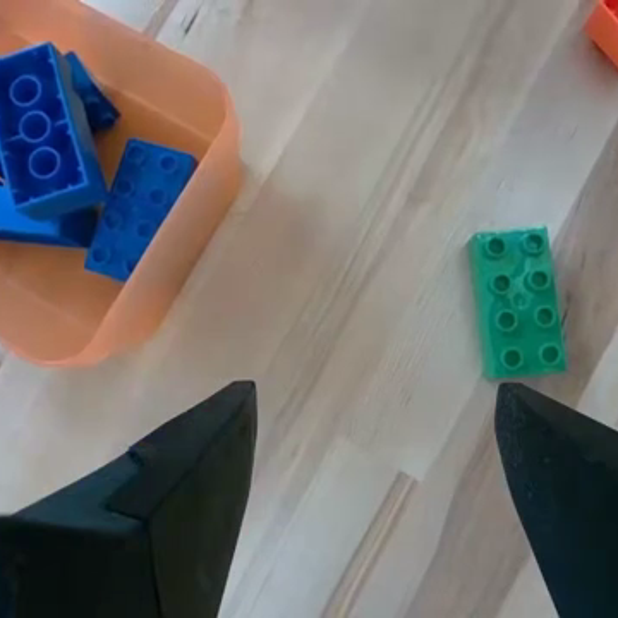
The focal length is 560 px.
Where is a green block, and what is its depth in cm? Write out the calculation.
Position in the image: (512, 258)
Edge pixels: (509, 233), (526, 374)
Span in the image = √((526 − 509)² + (374 − 233)²) = 142 px
Physical span ≈ 6.1 cm
Distance from the camera = focal length × physical span / span in the image = 560 × 6.1 / 142 = 24.1 cm
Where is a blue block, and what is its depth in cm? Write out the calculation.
Position in the image: (153, 174)
Edge pixels: (115, 278), (164, 147)
Span in the image = √((164 − 115)² + (278 − 147)²) = 140 px
Physical span ≈ 6.2 cm
Distance from the camera = focal length × physical span / span in the image = 560 × 6.2 / 140 = 24.8 cm
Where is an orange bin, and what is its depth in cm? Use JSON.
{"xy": [66, 316], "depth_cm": 26.7}
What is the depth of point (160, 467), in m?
0.069
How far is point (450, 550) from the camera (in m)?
0.250
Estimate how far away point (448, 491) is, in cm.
25.2
